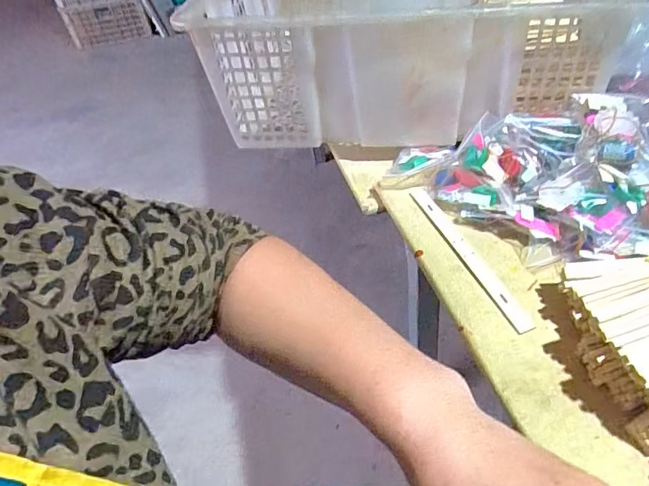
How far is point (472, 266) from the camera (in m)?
0.442
